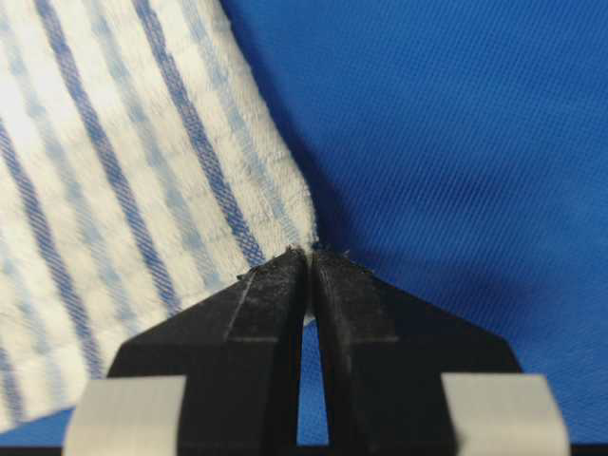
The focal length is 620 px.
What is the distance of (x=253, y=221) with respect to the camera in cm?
17.3

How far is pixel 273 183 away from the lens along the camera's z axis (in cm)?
17.2

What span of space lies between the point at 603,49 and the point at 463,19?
3.9 centimetres

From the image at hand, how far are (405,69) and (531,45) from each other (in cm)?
3.5

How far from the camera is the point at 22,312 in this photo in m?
0.181

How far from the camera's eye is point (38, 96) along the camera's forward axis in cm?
18.0

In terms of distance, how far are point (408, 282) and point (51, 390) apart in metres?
0.109

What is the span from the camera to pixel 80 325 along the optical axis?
18.0cm

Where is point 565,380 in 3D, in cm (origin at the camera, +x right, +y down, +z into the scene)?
(7.4, 4.0, 17.2)

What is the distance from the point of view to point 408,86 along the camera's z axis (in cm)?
17.4

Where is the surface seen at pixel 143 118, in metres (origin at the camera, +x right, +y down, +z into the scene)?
(-0.045, -0.034, 0.176)

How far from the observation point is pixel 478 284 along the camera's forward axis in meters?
0.173

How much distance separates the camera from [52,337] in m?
0.181

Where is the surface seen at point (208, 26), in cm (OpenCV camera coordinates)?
(-2.6, -5.9, 17.3)

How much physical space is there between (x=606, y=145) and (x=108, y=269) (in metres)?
0.143

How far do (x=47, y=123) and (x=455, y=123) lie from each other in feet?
0.385

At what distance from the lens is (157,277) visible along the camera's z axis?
0.177 meters

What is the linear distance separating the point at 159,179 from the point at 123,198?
0.46 inches
